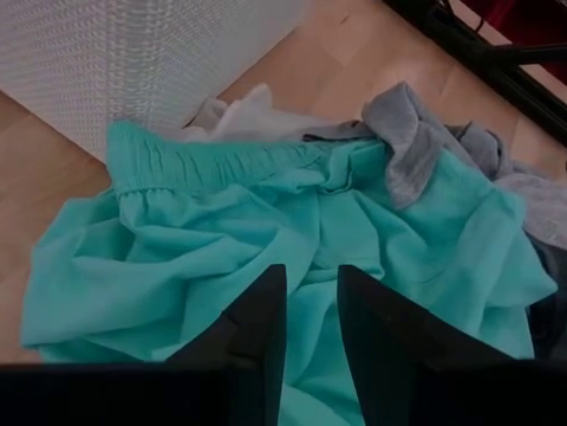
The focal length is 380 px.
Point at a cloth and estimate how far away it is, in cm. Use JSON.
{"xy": [311, 284], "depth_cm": 21.7}
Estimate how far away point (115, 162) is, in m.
0.217
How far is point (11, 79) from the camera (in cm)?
26.6
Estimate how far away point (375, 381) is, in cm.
7.7
